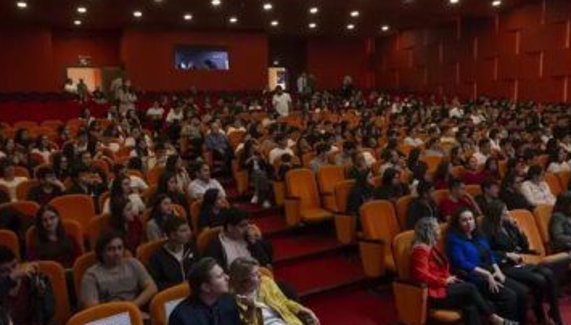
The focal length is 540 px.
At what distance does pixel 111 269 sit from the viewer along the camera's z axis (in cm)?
345

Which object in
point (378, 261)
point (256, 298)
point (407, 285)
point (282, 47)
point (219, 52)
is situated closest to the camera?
point (256, 298)

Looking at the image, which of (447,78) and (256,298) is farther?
(447,78)

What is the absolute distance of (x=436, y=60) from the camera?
20.9 m

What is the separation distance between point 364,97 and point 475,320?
688 inches

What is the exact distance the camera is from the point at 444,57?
20502 mm

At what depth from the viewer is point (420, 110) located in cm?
1491

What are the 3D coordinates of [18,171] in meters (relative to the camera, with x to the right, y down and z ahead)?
(-3.14, 0.11, 6.49)

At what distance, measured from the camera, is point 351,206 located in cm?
566

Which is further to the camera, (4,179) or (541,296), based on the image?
(4,179)

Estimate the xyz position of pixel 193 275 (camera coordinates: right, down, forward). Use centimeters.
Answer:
(-48, 60, 285)

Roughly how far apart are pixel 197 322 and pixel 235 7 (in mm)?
14620

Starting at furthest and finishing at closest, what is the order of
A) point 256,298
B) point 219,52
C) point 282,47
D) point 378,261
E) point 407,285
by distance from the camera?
point 282,47 > point 219,52 > point 378,261 > point 407,285 > point 256,298

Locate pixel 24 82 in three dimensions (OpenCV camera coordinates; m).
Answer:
(-8.66, -2.65, 18.38)

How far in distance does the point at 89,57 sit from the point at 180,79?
3.53m

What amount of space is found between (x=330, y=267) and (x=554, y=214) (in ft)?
7.25

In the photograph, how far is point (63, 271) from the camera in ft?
11.8

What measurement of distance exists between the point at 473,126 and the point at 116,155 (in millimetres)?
7211

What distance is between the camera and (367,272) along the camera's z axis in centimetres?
494

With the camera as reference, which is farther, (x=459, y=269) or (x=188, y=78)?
(x=188, y=78)

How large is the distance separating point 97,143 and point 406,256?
18.9 ft

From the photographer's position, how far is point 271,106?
1486cm

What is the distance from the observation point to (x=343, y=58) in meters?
25.5
